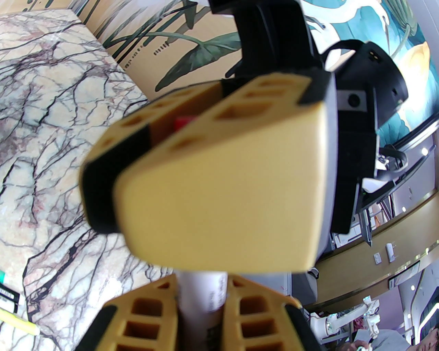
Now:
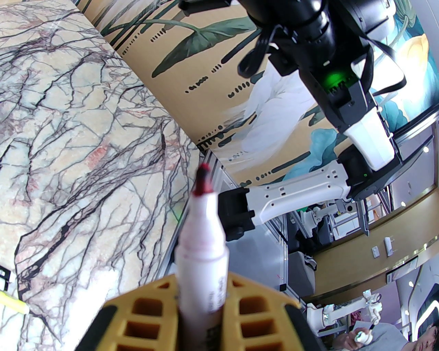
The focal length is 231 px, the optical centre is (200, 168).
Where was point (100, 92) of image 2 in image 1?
[104, 108]
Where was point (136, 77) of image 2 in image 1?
[139, 91]
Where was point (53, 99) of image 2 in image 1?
[56, 116]
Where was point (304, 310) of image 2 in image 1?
[307, 319]
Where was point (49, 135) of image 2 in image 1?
[54, 154]
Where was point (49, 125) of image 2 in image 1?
[53, 143]
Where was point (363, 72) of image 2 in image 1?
moved
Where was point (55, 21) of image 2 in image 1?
[56, 33]
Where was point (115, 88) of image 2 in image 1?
[119, 104]
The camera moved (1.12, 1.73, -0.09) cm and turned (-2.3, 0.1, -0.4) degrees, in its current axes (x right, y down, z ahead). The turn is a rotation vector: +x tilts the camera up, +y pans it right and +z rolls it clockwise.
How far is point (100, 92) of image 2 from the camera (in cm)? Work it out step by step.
Same point in image 1: (104, 108)
Lens distortion: too large to triangulate
Depth by eye ≈ 44.5 cm
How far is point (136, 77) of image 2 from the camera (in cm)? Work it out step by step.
Same point in image 1: (139, 91)
Lens distortion: too large to triangulate
Depth by eye ≈ 58.1 cm
